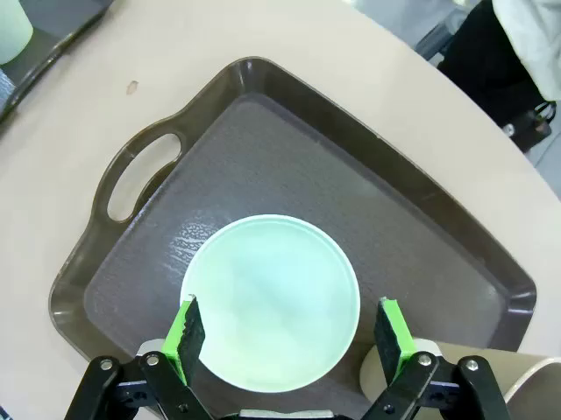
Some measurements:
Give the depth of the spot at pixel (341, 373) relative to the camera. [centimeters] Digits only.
24.1
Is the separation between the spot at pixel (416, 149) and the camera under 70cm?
Yes
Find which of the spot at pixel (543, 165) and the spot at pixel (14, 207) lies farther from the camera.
spot at pixel (543, 165)
